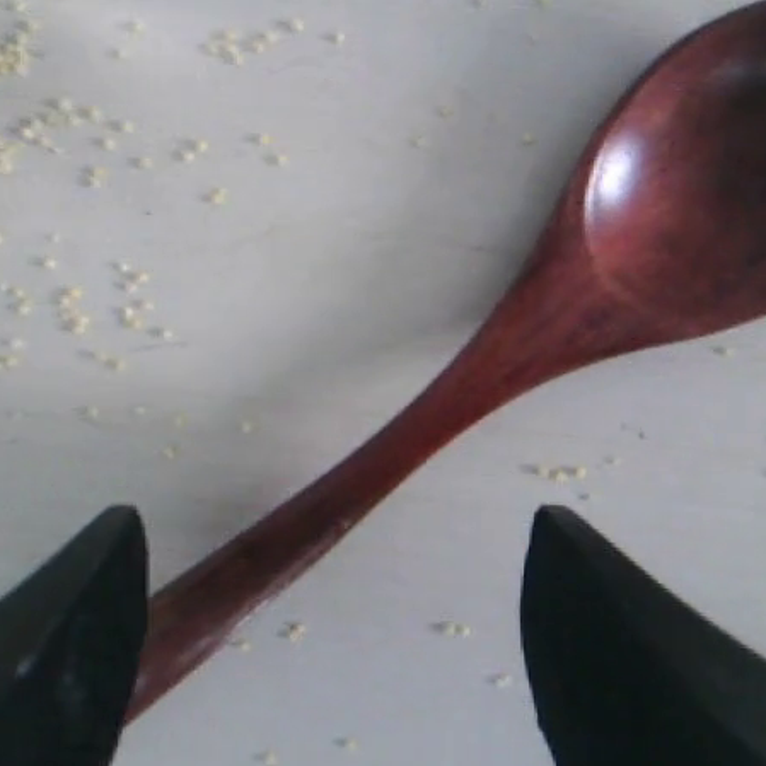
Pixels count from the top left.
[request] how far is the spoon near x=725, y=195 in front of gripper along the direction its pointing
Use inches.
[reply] 0.8 inches.
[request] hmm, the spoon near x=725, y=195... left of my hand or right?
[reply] Right.
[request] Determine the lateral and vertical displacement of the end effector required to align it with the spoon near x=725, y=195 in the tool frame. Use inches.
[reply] 2.2 inches right, 1.9 inches up.
